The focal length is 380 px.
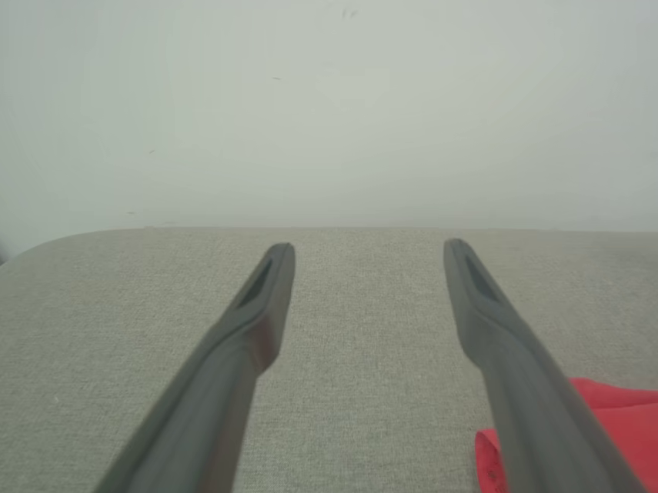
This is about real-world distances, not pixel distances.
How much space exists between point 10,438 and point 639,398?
16.00 inches

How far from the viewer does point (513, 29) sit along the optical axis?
1.641ft

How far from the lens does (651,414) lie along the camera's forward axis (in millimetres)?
197

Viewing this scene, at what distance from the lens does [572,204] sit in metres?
0.641

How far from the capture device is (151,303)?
1.221 ft

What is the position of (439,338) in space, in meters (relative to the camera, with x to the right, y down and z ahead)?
(0.091, 0.076, 0.306)

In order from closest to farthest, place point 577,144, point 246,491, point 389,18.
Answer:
point 246,491 → point 389,18 → point 577,144

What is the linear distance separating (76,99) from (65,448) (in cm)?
54.8

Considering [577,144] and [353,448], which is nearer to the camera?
[353,448]

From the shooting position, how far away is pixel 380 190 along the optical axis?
0.650 metres

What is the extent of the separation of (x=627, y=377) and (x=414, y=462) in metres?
0.181

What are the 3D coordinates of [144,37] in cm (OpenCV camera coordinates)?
(-26.3, -30.0, 55.5)

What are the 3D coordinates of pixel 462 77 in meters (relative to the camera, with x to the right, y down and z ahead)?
(0.203, -0.262, 0.542)

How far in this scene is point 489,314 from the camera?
0.245 feet

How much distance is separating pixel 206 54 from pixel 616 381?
0.629 metres

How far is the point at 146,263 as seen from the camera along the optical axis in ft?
1.436

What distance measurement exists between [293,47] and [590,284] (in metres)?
0.500

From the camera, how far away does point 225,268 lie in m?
0.418

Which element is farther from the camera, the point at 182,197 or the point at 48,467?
the point at 182,197

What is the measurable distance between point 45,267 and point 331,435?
384 millimetres

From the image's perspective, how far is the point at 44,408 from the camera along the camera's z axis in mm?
282

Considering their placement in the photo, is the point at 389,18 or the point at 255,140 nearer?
the point at 389,18

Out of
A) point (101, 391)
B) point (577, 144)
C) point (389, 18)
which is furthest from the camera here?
point (577, 144)
